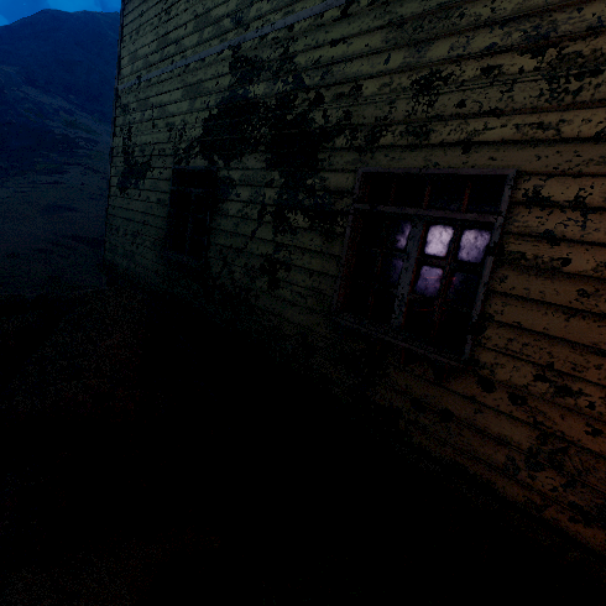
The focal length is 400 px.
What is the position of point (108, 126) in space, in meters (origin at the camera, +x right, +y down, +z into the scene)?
(-16.37, -14.80, 31.73)

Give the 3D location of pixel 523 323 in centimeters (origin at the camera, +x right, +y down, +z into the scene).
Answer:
(154, 14, 291)

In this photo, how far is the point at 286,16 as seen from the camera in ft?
14.9

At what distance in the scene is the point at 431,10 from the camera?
332 centimetres

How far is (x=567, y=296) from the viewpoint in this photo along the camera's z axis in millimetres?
2726

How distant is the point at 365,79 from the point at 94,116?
36.7 metres

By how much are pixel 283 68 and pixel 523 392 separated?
13.8 feet

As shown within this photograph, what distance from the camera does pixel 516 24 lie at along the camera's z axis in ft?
9.50

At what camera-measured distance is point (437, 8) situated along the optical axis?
3.28m

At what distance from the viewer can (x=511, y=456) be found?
2997 millimetres

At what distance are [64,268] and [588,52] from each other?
13.5m

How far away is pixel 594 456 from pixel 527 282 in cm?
117

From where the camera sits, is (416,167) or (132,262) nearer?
(416,167)

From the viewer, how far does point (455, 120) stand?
3217 mm

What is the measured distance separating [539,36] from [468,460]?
10.2 feet

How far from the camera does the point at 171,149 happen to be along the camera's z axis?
664cm

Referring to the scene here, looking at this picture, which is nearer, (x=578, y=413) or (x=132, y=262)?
(x=578, y=413)

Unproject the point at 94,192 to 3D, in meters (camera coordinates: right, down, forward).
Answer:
(-10.22, -5.43, 18.55)

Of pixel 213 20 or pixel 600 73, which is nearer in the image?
pixel 600 73

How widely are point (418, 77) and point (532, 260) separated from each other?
6.05ft

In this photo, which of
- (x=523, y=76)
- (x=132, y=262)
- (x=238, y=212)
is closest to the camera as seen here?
(x=523, y=76)

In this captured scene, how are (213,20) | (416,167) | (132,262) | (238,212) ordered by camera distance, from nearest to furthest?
1. (416,167)
2. (238,212)
3. (213,20)
4. (132,262)

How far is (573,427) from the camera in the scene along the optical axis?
8.95 feet
